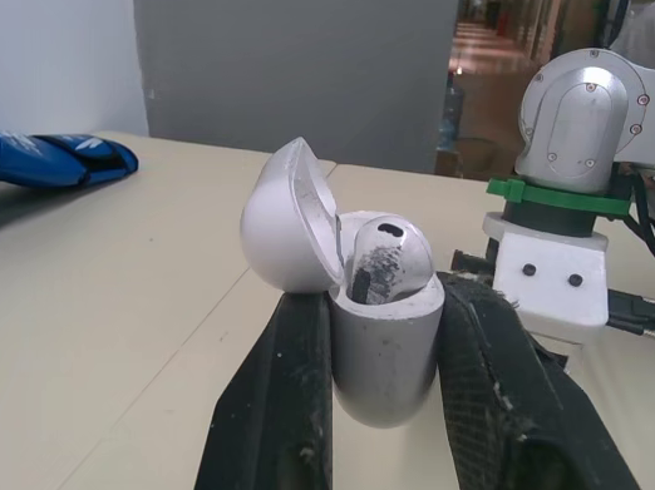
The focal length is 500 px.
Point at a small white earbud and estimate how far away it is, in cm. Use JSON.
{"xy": [390, 261], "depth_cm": 8.4}
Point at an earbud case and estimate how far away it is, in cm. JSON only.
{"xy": [296, 239], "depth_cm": 7.5}
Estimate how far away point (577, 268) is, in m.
0.22
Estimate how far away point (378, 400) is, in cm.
8.4
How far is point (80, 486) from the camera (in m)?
0.23
